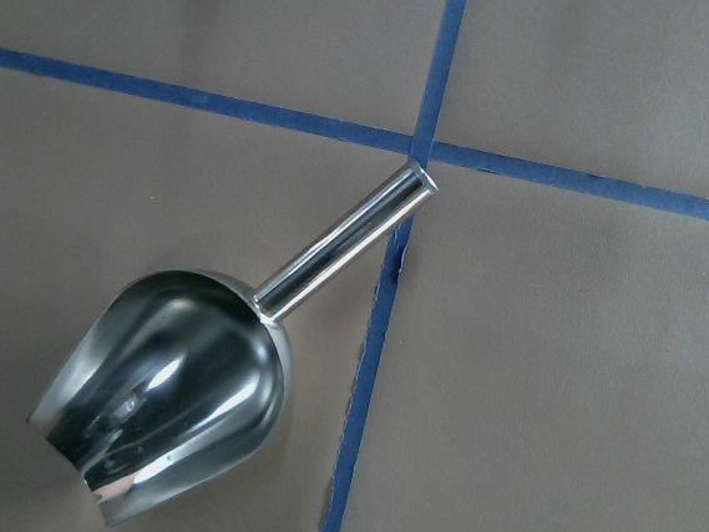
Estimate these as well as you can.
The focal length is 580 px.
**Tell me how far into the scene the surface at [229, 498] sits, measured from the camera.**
Somewhere near 0.304 m.

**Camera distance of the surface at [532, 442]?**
Depth: 0.293 m.

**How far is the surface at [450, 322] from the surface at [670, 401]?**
Estimated: 0.117 m.

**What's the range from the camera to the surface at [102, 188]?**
0.310 m.

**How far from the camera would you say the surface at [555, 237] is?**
Around 0.293 m.

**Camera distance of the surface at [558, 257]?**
Estimated at 0.293 m.

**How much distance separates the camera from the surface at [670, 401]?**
0.289 m from the camera.

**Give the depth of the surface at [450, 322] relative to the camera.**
0.297 m from the camera.

